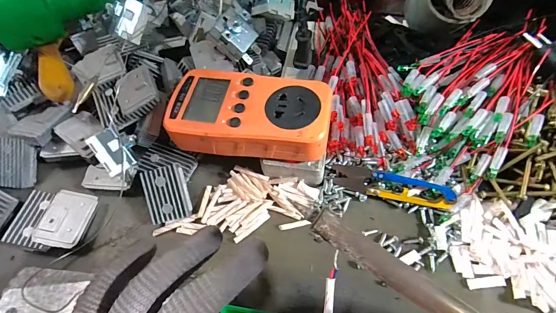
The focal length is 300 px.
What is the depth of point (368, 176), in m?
0.245
